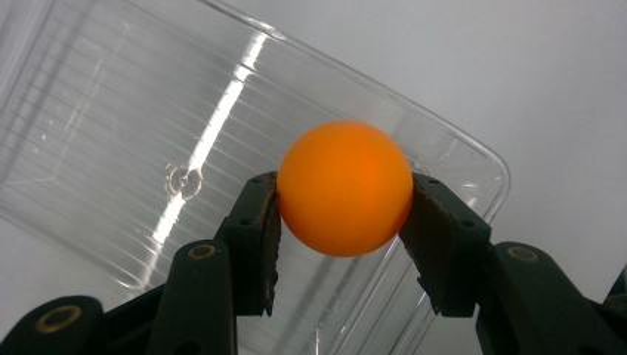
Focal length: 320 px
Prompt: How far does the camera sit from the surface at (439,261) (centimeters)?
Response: 7 centimeters

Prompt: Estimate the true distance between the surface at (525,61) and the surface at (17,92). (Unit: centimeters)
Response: 31 centimeters

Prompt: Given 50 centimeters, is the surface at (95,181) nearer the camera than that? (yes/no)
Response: yes

